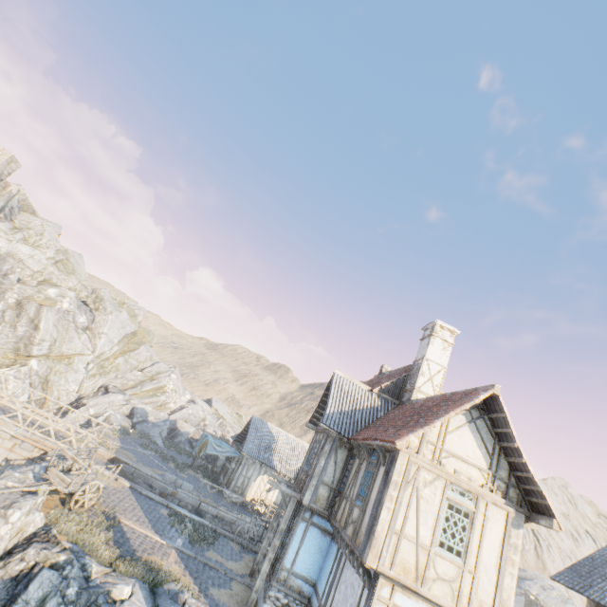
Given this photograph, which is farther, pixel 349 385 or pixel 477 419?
pixel 349 385

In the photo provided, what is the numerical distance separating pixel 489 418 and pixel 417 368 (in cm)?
612

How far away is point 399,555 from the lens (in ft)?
27.0

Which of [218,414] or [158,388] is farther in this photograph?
[218,414]

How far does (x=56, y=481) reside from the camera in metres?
11.5

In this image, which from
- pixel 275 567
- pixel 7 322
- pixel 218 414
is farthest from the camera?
pixel 218 414

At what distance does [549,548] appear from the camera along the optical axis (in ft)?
209

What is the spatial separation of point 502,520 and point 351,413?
6610 millimetres

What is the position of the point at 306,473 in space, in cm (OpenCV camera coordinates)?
(15, 779, 1389)

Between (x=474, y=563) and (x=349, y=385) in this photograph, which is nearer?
(x=474, y=563)

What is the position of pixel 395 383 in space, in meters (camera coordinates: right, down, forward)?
(5.14, 4.45, 16.86)

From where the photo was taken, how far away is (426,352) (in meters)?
16.1

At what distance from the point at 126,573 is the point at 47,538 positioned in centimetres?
258

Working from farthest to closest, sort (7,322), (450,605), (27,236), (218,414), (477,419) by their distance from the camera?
(218,414) → (27,236) → (7,322) → (477,419) → (450,605)

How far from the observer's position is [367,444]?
1119 centimetres

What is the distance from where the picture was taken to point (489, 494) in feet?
30.0

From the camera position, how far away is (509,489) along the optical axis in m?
9.30

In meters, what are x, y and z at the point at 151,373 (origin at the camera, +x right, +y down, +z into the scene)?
(-19.69, 9.02, 39.25)

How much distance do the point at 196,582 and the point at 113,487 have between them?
7123 millimetres

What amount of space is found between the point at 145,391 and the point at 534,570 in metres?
77.4

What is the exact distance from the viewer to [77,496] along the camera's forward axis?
37.8 ft

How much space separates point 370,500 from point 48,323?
36542mm

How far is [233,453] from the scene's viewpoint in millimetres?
26031
